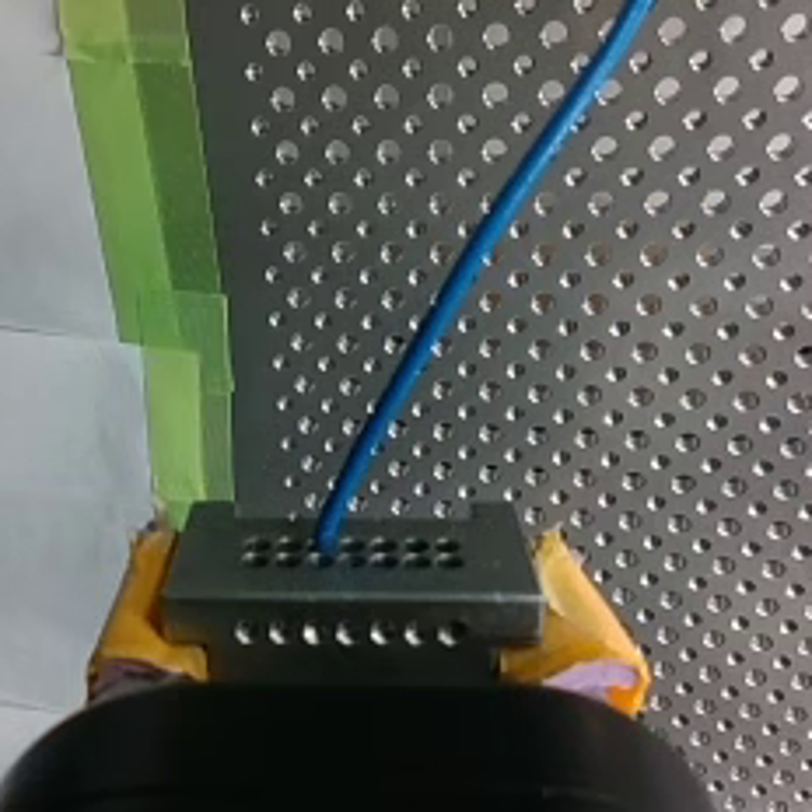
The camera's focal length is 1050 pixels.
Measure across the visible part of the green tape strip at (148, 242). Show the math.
Real size: about 4.6 cm
Edge pixels: (106, 248), (210, 234)
Size in pixels = sqrt((210 - 106)^2 + (248 - 234)^2) = 105 px
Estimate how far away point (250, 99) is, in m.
0.403
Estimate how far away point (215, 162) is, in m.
0.418
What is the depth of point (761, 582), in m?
0.459
